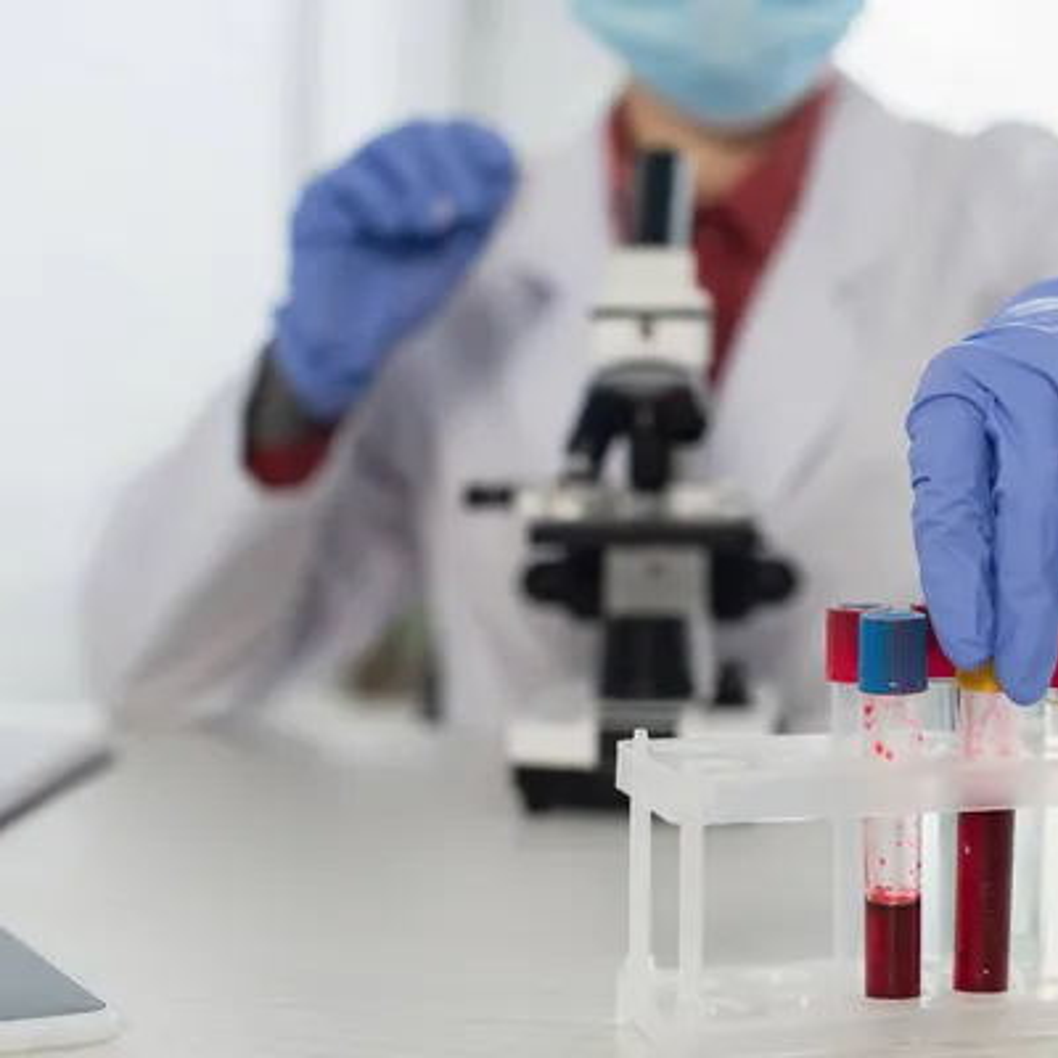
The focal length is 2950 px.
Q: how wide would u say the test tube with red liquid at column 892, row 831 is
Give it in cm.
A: 1.6 centimeters
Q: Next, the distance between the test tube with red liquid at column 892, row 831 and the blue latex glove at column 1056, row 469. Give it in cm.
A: 11.7 centimeters
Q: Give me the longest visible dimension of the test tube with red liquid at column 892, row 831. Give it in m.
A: 0.113 meters
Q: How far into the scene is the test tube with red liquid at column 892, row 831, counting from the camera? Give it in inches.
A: 34.0 inches
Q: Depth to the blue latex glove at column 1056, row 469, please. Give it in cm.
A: 87.2 centimeters
